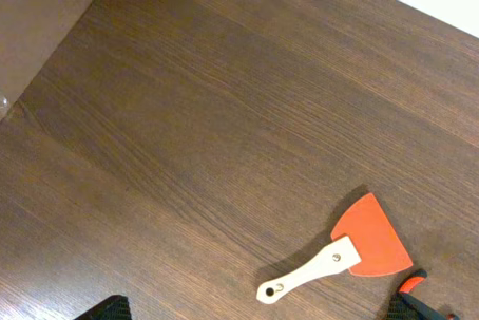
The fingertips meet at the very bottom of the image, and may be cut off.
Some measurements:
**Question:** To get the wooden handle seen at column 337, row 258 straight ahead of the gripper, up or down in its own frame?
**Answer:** down

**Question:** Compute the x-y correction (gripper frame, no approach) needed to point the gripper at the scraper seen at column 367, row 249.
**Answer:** right by 12.7 cm, down by 17.3 cm

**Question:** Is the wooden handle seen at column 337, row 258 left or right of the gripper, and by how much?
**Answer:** right by 9.0 cm

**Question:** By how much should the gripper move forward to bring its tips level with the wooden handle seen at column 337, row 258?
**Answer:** 26.6 cm

